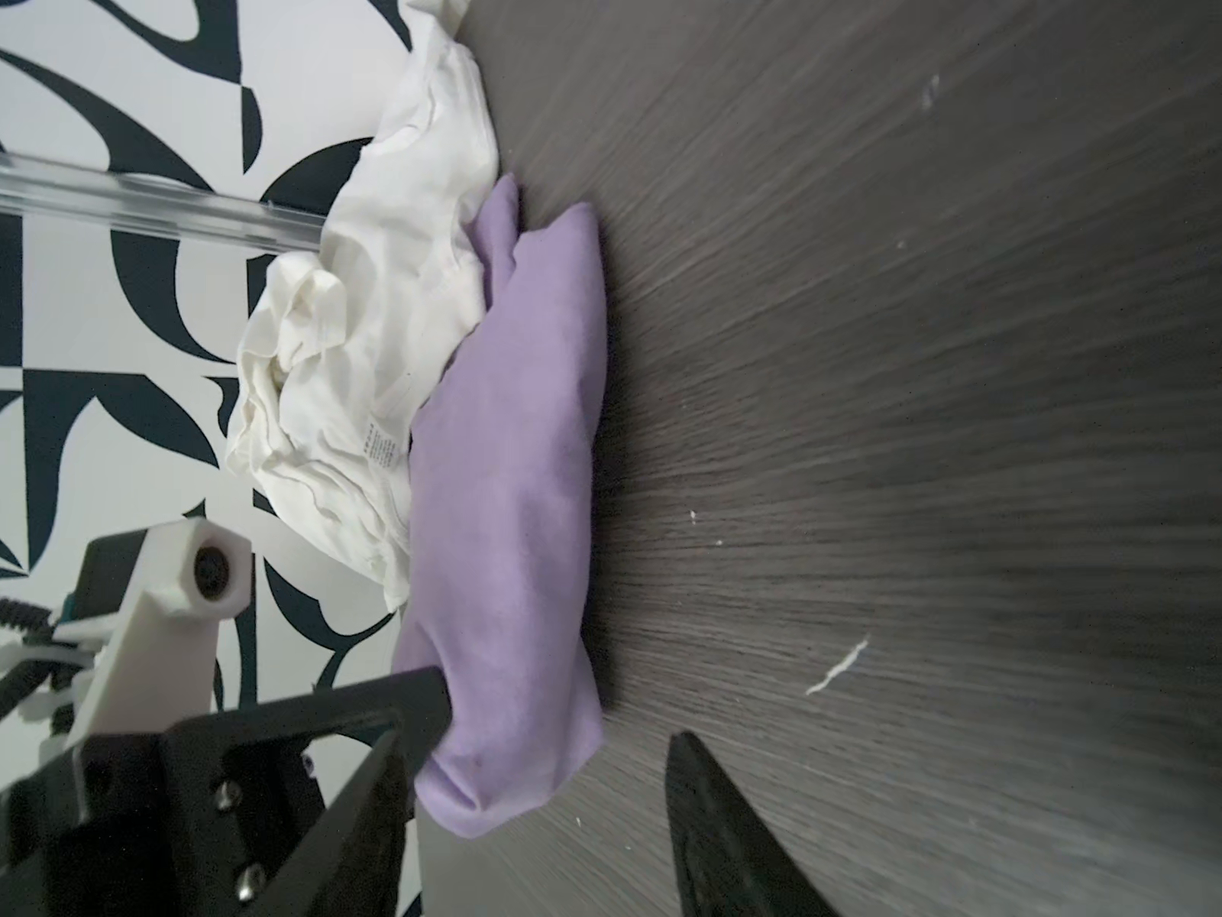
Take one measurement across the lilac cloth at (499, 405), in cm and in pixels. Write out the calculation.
Real size ≈ 26.6 cm
Endpoints: (496, 827), (502, 178)
Apparent size = sqrt((502 - 496)^2 + (827 - 178)^2) = 649 px
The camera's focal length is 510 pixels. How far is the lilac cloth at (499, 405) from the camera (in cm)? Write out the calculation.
Depth = focal length * real size / apparent size = 510 * 26.6 / 649 = 20.9 cm
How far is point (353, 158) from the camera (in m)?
0.47
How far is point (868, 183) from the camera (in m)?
0.12
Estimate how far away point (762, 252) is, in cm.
14.4
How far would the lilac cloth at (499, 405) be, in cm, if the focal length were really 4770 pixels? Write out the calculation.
Depth = focal length * real size / apparent size = 4770 * 26.6 / 649 = 195.5 cm
